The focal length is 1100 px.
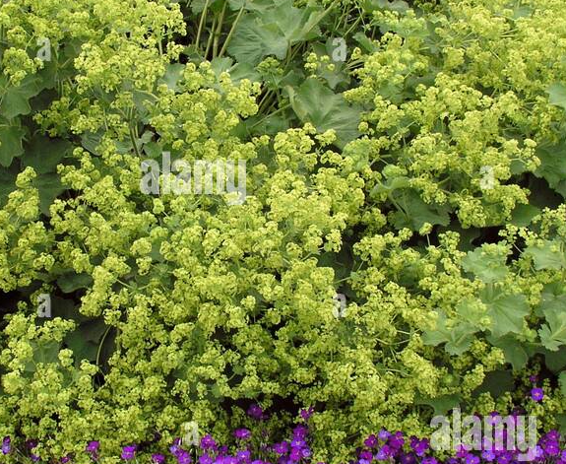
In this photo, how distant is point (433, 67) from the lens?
14.9 feet

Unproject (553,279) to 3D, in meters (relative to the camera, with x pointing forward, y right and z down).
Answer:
(3.84, 0.92, 0.16)

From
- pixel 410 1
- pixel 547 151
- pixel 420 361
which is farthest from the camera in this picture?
pixel 410 1

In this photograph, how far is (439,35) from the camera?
14.9 ft

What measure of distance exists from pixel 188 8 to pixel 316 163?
4.76ft

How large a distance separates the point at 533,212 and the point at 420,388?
0.93 metres

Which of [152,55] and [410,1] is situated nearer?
[152,55]

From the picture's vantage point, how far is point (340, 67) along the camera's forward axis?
15.5 feet

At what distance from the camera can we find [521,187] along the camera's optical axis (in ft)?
13.9

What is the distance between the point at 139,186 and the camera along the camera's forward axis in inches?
152

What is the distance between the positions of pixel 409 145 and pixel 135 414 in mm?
1428

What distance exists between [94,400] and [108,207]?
2.20 feet

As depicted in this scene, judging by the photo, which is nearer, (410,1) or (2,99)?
(2,99)

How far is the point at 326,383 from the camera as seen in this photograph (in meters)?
3.74

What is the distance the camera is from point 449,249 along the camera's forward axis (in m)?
3.79

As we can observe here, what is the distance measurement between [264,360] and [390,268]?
0.57 m

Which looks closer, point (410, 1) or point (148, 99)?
point (148, 99)

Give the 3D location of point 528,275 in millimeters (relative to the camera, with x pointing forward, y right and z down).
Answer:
(3855, 839, 149)

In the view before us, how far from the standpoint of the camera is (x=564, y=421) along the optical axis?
3.94 meters

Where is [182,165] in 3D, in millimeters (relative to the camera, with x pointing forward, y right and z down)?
(3817, -352, -234)

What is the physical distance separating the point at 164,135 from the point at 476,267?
3.87 feet

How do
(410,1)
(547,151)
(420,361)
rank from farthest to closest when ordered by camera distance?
(410,1) → (547,151) → (420,361)

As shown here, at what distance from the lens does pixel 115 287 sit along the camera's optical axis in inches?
155
